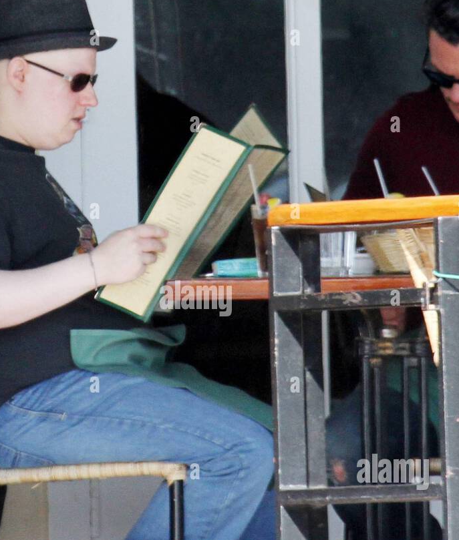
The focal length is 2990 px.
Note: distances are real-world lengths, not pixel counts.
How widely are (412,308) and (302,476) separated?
188 cm

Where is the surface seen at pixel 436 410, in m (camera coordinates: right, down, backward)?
(0.52, 0.35, -7.45)

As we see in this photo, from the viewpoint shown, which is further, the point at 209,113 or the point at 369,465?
the point at 209,113

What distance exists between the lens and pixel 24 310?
6.41 m

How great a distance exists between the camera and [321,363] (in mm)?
5516

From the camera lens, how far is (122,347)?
22.0ft

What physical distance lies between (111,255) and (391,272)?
0.60 metres

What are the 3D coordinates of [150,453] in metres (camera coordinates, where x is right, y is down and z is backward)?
(-0.17, 0.41, -6.59)

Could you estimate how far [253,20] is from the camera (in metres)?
8.54

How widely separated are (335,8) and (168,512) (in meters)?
2.23

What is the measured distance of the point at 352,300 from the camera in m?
5.16

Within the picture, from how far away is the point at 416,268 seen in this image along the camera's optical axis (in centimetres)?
604

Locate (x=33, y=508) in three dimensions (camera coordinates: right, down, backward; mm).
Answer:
(-532, 646, -8077)

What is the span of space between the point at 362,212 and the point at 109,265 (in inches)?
54.3

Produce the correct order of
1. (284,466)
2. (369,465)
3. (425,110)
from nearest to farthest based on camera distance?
1. (284,466)
2. (369,465)
3. (425,110)

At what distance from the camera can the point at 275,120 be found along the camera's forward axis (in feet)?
28.1

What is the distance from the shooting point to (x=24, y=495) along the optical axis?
8054 millimetres

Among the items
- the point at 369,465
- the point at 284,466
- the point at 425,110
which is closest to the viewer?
the point at 284,466

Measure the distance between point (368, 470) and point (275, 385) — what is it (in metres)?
1.30

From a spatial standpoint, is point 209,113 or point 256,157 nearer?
point 256,157

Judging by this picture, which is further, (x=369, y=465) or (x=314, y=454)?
(x=369, y=465)

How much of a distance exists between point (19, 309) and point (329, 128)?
236cm

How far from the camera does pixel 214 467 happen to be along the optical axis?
665 cm
